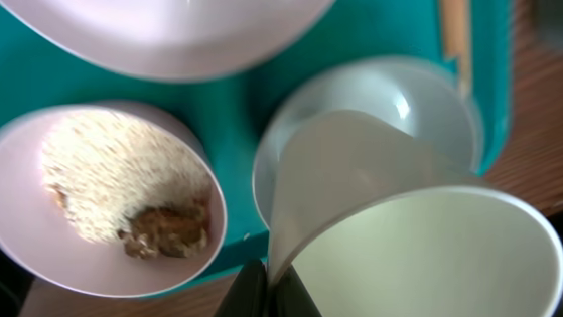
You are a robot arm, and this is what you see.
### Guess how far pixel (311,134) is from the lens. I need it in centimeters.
approximately 13.2 cm

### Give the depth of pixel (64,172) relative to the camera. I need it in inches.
approximately 7.2 in

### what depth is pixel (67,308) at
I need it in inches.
approximately 10.1 in

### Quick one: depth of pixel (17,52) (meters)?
approximately 0.163 m

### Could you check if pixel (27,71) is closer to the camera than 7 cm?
no

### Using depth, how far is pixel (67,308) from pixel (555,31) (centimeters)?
approximately 38.7 cm

